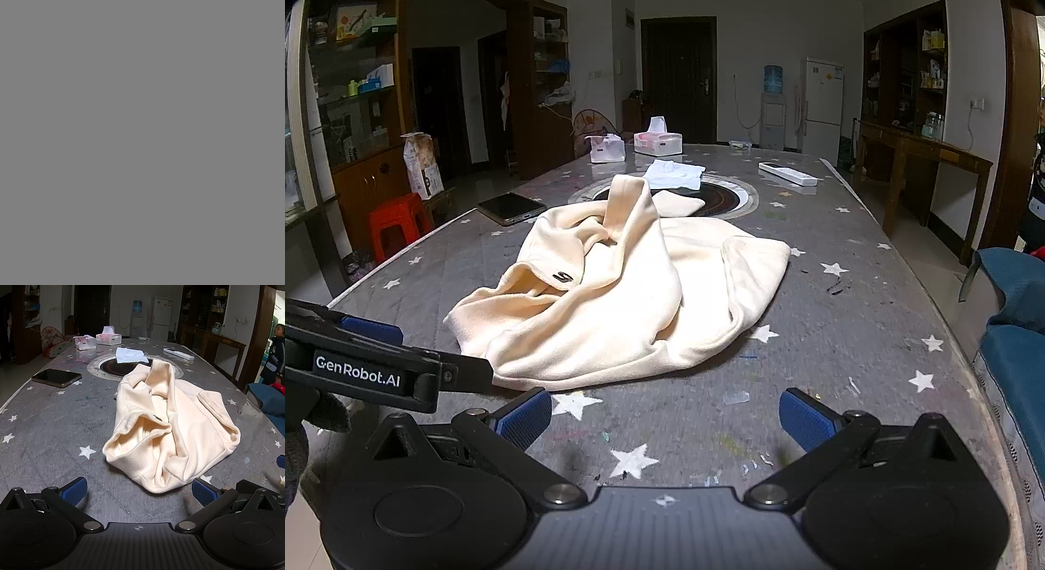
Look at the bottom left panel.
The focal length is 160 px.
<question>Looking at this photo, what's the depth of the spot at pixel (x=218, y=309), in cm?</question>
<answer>233.4 cm.</answer>
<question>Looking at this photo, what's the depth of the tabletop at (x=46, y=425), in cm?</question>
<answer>24.5 cm.</answer>
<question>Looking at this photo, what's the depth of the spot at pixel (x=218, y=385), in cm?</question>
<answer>46.5 cm.</answer>
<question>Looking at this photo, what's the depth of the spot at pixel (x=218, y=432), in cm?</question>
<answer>25.9 cm.</answer>
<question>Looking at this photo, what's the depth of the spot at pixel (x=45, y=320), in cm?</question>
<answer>275.2 cm.</answer>
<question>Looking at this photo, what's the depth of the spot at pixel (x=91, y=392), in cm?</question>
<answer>33.9 cm.</answer>
